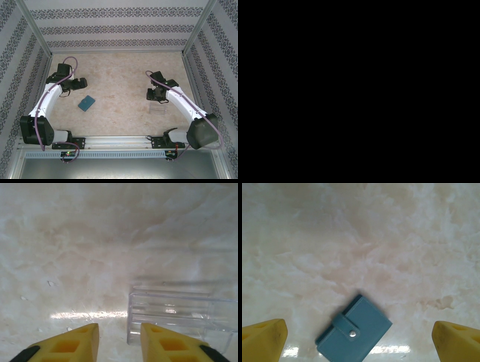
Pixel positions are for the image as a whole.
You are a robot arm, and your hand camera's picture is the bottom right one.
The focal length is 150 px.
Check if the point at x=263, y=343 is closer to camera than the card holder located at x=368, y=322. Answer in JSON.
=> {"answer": true}
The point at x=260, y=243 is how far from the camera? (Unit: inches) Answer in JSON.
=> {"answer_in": 8.1}
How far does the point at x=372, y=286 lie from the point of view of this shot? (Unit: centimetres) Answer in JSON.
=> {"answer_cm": 24.8}
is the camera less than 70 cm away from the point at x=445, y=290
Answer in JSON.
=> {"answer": true}
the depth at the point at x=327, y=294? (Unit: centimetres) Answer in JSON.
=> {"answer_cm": 23.0}
